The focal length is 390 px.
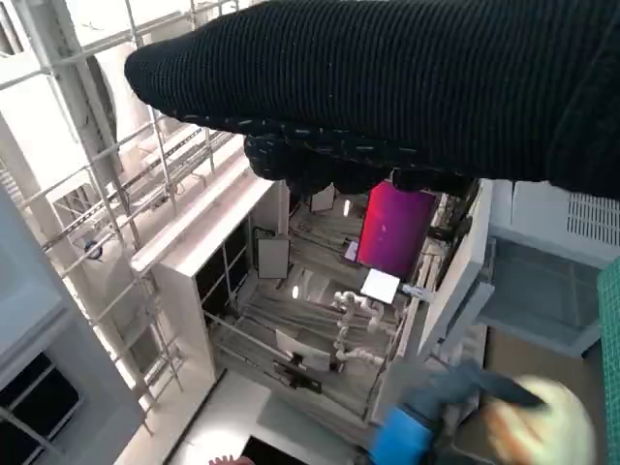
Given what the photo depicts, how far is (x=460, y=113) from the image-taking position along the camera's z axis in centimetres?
6.4

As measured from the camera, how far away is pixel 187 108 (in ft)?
0.272

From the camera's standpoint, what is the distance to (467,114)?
63 mm

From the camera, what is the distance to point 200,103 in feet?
0.265

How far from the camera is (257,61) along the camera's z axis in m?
0.073

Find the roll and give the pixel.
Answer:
(539,426)

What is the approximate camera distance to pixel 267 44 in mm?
72

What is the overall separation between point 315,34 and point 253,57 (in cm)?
1.3

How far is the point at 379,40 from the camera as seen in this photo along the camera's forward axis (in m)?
0.065

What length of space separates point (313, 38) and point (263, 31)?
1.0 cm

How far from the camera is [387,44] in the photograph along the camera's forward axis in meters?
0.065

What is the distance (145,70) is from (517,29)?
2.81 inches

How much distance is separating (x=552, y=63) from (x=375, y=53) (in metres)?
0.026

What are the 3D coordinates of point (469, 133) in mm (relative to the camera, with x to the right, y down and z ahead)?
(27, -16, 65)

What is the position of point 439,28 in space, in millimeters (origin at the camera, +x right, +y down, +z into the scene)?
(21, -32, 62)
